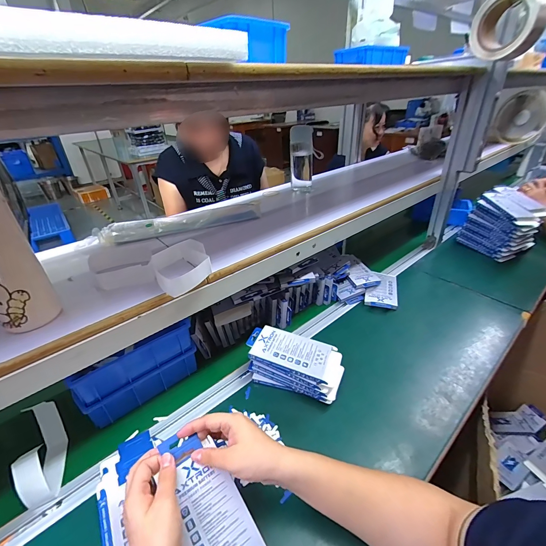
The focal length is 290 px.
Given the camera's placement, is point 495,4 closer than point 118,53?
No

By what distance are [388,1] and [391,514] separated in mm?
1159

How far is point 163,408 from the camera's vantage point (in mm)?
518

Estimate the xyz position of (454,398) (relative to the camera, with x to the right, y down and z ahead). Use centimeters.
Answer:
(31.7, 21.9, 50.3)

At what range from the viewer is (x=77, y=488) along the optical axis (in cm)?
41.3

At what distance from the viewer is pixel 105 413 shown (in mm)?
471

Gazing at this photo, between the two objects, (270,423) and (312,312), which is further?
(312,312)

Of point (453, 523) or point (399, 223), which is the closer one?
point (453, 523)

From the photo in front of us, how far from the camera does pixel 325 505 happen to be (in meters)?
0.340

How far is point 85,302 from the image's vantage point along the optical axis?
16.25 inches

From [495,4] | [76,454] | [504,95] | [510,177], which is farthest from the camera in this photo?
[510,177]

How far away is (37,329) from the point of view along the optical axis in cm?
36.5

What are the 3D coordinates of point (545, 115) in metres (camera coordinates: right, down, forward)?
(1.112, -0.641, 1.176)

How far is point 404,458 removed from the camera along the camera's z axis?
1.410 ft

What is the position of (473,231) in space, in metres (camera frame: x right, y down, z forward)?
(0.640, -0.131, 0.920)

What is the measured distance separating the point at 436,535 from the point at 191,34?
21.41 inches

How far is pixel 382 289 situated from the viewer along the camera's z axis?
748 millimetres

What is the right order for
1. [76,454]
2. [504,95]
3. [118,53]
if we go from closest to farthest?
1. [118,53]
2. [76,454]
3. [504,95]

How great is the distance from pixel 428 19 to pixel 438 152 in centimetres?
69.5

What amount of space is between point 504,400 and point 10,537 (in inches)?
51.27

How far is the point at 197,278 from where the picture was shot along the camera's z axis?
0.420 m

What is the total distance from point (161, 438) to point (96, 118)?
0.459m

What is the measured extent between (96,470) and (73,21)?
1.756ft
